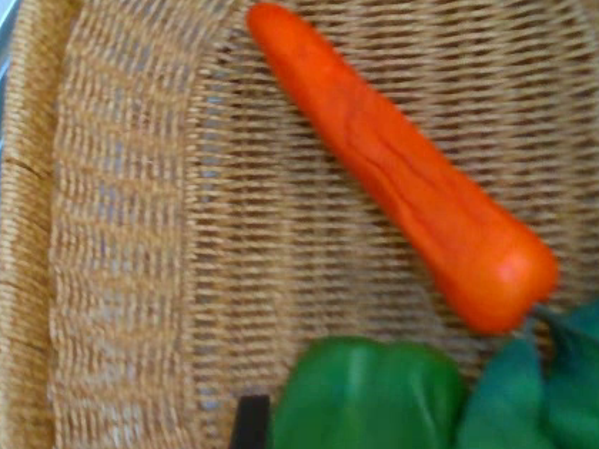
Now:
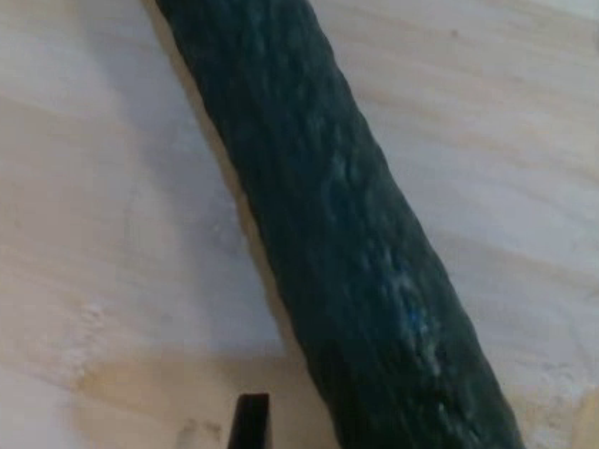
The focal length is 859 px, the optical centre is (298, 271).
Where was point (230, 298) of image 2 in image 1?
out of view
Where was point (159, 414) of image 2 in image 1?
out of view
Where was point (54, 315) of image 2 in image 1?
out of view
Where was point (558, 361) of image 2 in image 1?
out of view
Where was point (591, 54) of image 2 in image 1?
out of view
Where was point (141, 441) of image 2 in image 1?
out of view
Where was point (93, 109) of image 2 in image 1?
out of view
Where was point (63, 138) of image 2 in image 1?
out of view
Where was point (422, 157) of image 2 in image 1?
out of view
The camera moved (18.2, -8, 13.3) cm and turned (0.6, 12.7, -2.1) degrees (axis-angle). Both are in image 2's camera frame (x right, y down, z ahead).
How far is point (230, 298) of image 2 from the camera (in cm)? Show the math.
Same point in image 1: out of view, so can't triangulate
Depth ≈ 23.7 cm
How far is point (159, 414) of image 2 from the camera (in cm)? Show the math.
Same point in image 1: out of view, so can't triangulate
Depth ≈ 23.0 cm
